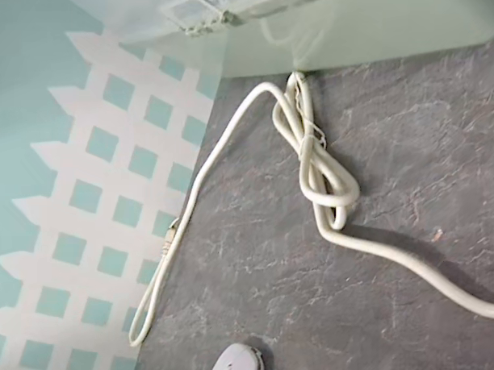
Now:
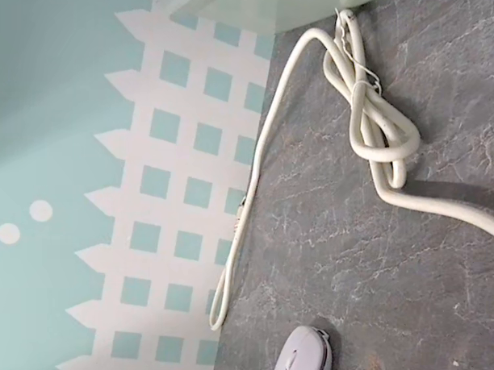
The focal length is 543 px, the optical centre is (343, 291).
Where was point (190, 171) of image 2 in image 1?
[122, 190]
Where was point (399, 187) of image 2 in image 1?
[339, 228]
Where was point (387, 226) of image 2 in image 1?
[324, 260]
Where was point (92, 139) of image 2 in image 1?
[26, 147]
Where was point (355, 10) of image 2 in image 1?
[306, 74]
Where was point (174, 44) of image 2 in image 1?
[120, 69]
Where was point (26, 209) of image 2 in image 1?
out of view
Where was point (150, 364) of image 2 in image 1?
out of view
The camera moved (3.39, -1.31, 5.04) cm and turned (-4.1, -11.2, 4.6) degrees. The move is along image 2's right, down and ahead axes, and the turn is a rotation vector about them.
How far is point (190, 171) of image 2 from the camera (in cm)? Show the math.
Same point in image 1: (122, 190)
Lens distortion: small, but non-square pixels can throw off triangulation
Depth ≈ 63.5 cm
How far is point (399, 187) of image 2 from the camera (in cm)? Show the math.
Same point in image 1: (339, 228)
Lens distortion: small, but non-square pixels can throw off triangulation
Depth ≈ 32.9 cm
